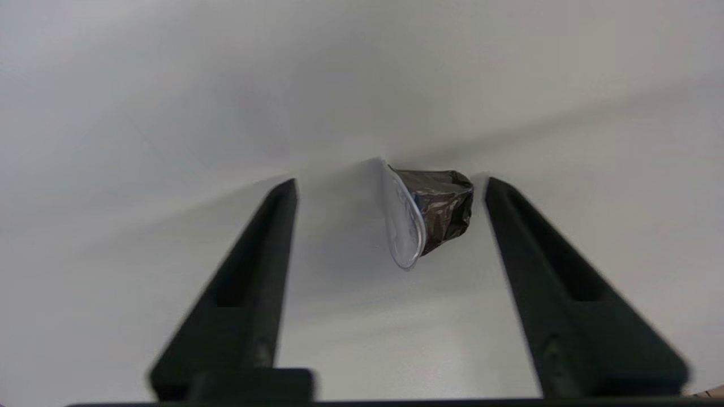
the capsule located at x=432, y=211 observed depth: 11.1cm.
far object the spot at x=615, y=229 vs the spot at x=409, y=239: The spot at x=615, y=229.
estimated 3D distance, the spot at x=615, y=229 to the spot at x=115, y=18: 17.9cm.
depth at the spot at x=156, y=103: 11.4cm.
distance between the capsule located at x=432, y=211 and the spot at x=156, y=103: 9.2cm.
